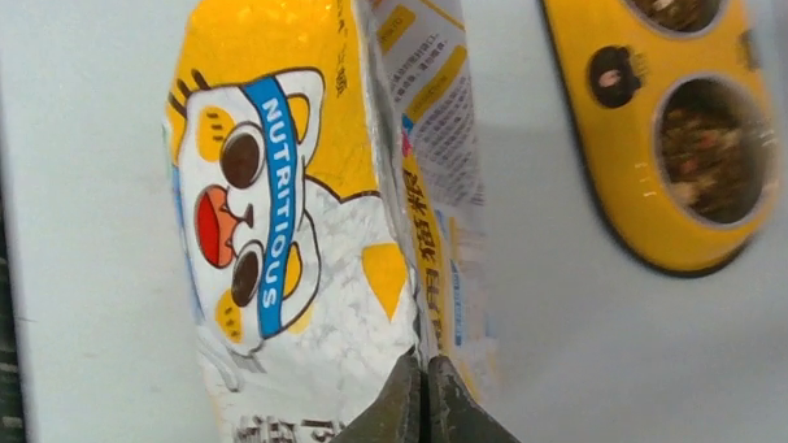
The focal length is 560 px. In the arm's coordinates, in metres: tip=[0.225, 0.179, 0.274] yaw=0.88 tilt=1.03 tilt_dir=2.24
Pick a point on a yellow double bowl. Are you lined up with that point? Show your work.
Yellow double bowl: pixel (662, 65)
Going straight down, the gripper lands at: (311, 366)
Gap right in the picture ≈ 0.288 m
Gap up in the picture ≈ 0.251 m
Picture right, in the arm's axes = (cos(yaw), sin(yaw)) = (cos(0.88), sin(0.88)) = (0.637, 0.771)
Picture up, in the arm's axes = (-sin(yaw), cos(yaw)) = (-0.771, 0.637)
Move = gap right * picture right + gap up * picture up = 0.288 * (0.637, 0.771) + 0.251 * (-0.771, 0.637) = (-0.010, 0.382) m
New position = tip + move = (0.225, 0.179) + (-0.010, 0.382) = (0.215, 0.561) m
Distance to move = sqrt((-0.010)^2 + 0.382^2) = 0.382 m
Lined up (within 0.02 m)? 0.382 >= 0.02, so no
